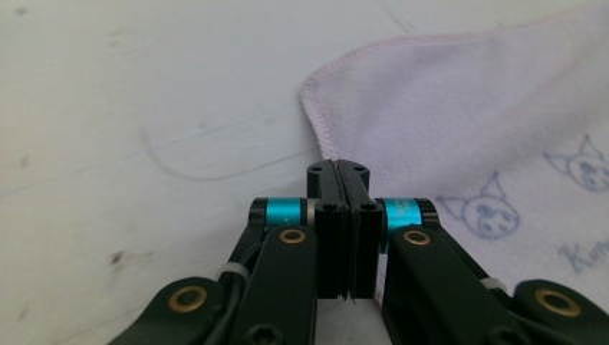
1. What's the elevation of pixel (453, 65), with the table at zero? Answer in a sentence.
Pixel (453, 65) is 0.000m above the table.
